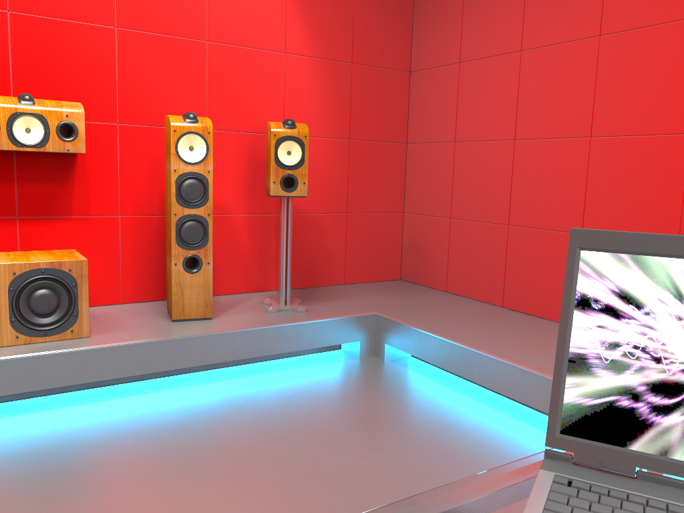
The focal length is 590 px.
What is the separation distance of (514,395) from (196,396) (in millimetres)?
1407

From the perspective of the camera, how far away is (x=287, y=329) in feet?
9.99

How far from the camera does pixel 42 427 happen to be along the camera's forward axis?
2331 millimetres

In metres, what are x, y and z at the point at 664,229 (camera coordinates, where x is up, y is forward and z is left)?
(0.13, 2.74, -1.49)

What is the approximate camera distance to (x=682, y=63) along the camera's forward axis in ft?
8.66

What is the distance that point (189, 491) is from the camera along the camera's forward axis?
1.90 metres

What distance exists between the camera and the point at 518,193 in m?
3.45

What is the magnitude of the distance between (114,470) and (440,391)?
151cm

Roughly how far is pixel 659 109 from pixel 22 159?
3.10 meters

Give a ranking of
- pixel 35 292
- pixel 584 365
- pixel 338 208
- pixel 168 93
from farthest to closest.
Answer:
pixel 338 208
pixel 168 93
pixel 35 292
pixel 584 365

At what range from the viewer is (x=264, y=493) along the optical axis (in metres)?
1.91

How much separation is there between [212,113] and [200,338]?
1.41 m

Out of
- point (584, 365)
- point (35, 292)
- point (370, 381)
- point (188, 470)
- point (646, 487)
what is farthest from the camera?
point (370, 381)

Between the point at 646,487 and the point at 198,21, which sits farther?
the point at 198,21

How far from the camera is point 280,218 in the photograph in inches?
132

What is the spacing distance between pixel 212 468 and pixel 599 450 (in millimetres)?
1654

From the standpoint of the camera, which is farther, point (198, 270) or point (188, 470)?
point (198, 270)

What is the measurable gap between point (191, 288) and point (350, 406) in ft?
3.35

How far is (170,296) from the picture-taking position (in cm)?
303

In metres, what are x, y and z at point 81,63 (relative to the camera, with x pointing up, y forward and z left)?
(1.00, 3.07, 1.35)

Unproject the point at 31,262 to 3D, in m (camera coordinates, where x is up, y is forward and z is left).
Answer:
(-0.02, 2.52, 1.32)

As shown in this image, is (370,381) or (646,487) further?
(370,381)

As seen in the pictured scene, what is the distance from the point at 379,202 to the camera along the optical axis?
4.22m
